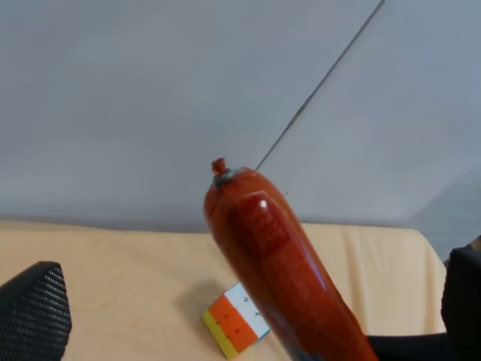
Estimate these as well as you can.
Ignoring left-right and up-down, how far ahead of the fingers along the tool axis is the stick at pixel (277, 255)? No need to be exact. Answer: 1 in
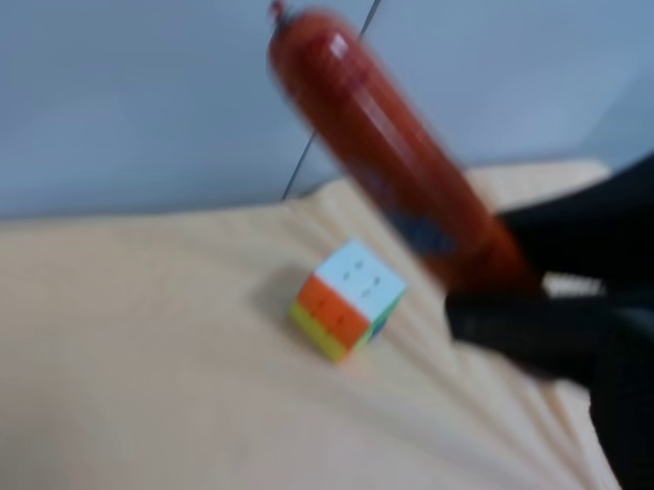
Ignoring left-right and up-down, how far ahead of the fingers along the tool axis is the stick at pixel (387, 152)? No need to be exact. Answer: 4 in
